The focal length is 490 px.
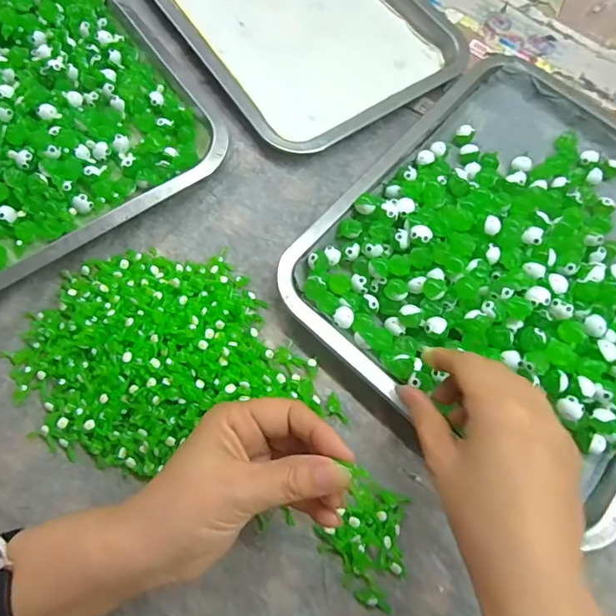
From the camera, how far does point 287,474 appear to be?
0.238m

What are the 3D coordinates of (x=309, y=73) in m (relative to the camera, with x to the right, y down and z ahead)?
(-0.001, -0.214, 0.426)

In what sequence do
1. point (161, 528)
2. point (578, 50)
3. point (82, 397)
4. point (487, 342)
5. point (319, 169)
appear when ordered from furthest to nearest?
point (578, 50) → point (319, 169) → point (487, 342) → point (82, 397) → point (161, 528)

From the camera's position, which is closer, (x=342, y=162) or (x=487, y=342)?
(x=487, y=342)

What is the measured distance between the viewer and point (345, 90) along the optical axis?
422mm

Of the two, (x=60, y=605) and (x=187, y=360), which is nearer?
(x=60, y=605)

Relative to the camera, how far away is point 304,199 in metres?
0.380

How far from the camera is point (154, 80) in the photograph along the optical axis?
384mm

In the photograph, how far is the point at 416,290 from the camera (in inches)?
13.68

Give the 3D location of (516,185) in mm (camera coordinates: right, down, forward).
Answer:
(156, -96, 387)

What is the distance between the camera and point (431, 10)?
0.447m

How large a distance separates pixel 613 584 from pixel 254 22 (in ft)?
1.647

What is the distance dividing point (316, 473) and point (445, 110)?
31.5 centimetres

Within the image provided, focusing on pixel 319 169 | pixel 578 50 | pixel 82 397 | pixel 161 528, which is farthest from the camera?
pixel 578 50

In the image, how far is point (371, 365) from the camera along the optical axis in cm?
33.5

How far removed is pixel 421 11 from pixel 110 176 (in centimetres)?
32.5

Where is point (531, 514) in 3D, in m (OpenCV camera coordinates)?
(0.095, 0.089, 0.237)

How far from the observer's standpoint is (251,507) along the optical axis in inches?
9.20

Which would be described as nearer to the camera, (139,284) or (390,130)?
(139,284)

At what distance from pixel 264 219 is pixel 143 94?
0.147m

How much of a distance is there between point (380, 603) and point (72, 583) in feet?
0.576

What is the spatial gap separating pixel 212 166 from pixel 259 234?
63 mm

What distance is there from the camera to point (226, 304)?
13.02 inches
